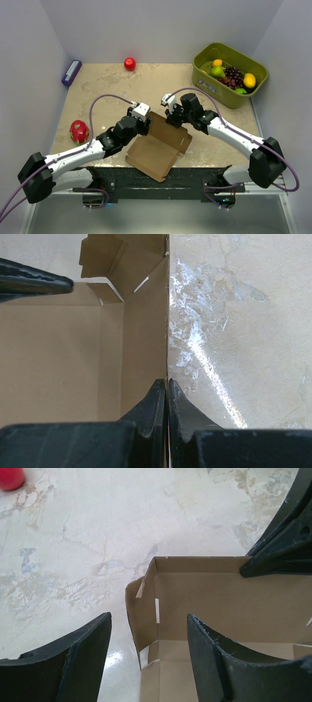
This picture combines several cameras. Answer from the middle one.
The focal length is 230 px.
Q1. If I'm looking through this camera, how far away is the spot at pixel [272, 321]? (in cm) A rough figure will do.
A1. ~27 cm.

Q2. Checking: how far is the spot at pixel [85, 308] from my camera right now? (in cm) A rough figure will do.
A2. ~29 cm.

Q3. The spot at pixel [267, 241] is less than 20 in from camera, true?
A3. Yes.

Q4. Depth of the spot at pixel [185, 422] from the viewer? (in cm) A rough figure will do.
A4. ~8 cm.

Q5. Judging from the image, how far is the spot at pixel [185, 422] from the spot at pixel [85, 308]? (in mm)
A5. ~242 mm.

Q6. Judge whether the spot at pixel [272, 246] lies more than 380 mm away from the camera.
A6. No.

